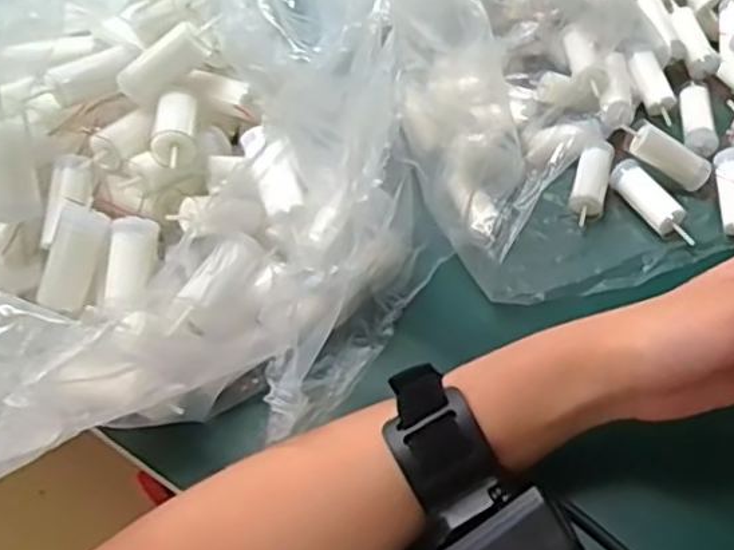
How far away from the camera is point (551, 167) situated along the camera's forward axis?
1.285 ft

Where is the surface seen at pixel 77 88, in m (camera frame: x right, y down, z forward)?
(-0.144, -0.098, 0.433)

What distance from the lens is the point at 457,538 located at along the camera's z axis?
1.005ft

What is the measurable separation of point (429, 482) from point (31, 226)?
0.811ft

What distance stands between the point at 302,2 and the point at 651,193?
220 mm

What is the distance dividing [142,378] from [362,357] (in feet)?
0.31

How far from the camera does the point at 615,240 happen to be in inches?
16.63

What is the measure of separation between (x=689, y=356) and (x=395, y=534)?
140 millimetres

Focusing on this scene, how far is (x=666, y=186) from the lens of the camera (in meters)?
0.43

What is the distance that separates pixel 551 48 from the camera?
481mm

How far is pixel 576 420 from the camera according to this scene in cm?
30.9

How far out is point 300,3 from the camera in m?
0.40

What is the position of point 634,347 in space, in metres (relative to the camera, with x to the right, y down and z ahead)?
(0.108, 0.029, 0.288)

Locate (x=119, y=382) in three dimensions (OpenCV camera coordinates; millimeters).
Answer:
(-98, 45, 349)

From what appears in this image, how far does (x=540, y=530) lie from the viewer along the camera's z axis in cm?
28.8

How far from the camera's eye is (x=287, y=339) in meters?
0.39

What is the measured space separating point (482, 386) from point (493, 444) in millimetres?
24
